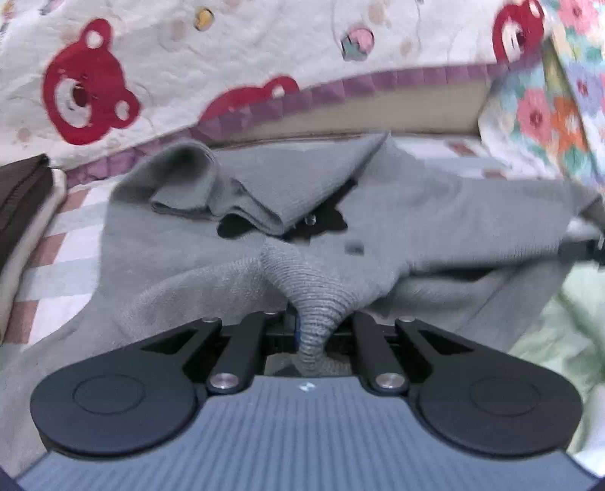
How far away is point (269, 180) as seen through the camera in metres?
0.335

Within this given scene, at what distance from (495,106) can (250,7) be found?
2.151ft

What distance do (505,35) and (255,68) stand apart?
669mm

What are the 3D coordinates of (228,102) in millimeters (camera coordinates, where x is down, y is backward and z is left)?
(-240, -457, 141)

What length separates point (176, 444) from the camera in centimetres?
3.8

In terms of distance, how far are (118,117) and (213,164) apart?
273 mm

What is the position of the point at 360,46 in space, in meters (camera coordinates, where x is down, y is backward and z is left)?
(-0.373, -0.457, -0.107)

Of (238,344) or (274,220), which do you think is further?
(274,220)

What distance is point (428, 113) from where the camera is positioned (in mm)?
598

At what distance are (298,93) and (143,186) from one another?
331 millimetres

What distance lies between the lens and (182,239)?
29.3cm

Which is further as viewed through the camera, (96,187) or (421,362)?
(96,187)

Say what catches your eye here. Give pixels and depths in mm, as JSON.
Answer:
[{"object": "bear-print quilt", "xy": [170, 68], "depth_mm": 383}]

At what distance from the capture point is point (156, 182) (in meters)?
0.325

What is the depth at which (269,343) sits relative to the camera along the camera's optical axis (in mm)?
96

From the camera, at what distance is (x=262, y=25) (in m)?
0.388

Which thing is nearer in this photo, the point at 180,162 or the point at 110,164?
the point at 180,162

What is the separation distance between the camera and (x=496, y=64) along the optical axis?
0.519 metres
